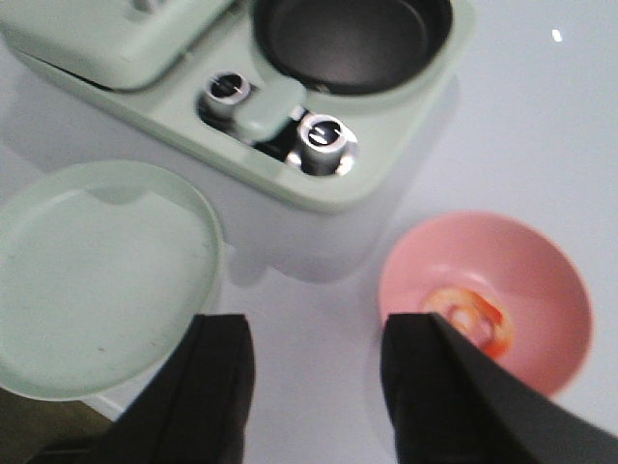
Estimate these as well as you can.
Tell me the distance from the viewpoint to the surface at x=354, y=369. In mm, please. 343 mm.
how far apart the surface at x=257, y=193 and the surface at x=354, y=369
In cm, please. 16.2 cm.
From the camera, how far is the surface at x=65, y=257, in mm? 370 mm.
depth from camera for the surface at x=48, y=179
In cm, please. 38.2 cm.
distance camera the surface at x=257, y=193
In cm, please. 40.2 cm.
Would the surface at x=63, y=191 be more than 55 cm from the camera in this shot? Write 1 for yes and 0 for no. 0
